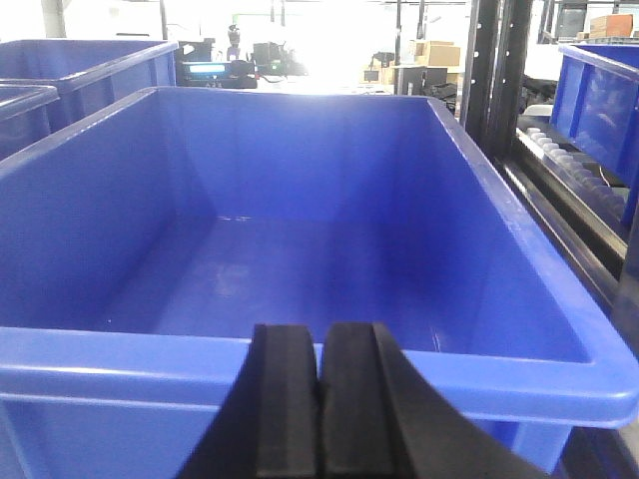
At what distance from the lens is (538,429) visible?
0.19 m

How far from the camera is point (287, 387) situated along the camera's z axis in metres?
0.09

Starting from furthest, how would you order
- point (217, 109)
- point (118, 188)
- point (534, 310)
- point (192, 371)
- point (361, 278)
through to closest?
point (217, 109) → point (361, 278) → point (118, 188) → point (534, 310) → point (192, 371)

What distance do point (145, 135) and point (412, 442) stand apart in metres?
0.55

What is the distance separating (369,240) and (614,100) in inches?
20.85

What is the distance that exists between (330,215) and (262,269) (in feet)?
0.50

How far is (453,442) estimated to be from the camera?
0.07 metres

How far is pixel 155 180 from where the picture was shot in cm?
58.9

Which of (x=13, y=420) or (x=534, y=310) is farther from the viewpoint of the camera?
(x=534, y=310)

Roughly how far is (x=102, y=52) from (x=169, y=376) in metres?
1.00

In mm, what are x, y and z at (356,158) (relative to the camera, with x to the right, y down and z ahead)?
(48, -83, 631)

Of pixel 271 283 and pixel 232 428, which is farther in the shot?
pixel 271 283

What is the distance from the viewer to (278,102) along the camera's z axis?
0.61 m

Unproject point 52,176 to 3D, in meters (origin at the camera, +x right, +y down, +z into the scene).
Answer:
(-0.207, -0.036, 0.387)

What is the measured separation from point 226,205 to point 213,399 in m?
0.49

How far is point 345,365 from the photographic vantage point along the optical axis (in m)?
0.09

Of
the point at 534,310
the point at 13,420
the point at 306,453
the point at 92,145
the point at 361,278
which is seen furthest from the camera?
the point at 361,278

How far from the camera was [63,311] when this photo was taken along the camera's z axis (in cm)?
40.0

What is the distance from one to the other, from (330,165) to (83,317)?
1.112 feet

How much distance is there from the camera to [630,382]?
176mm

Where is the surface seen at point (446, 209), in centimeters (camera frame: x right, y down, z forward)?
(11.4, -1.2, 44.4)

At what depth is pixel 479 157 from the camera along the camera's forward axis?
15.66 inches
